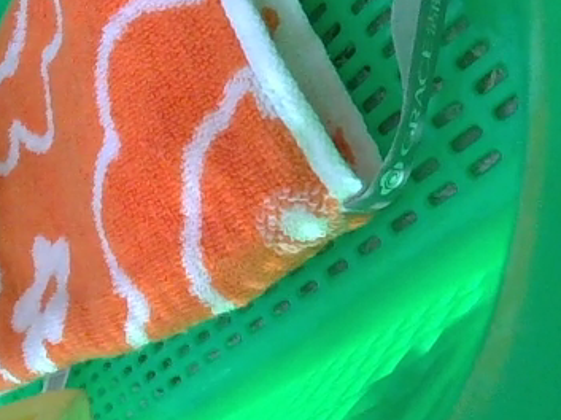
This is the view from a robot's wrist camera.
1. Looking at this photo, what's the depth of the spot at (474, 40) (cm)?
About 13.2 centimetres
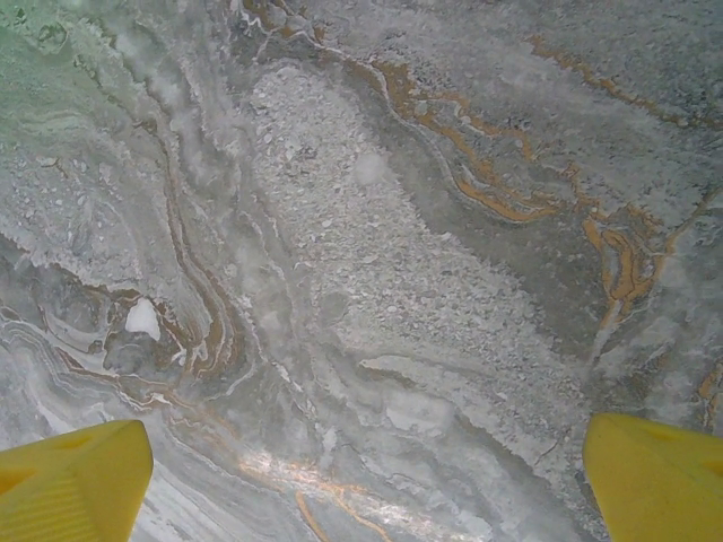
2. Looking at this photo, what's the depth of the spot at (480, 416) (cm)?
About 15.2 centimetres
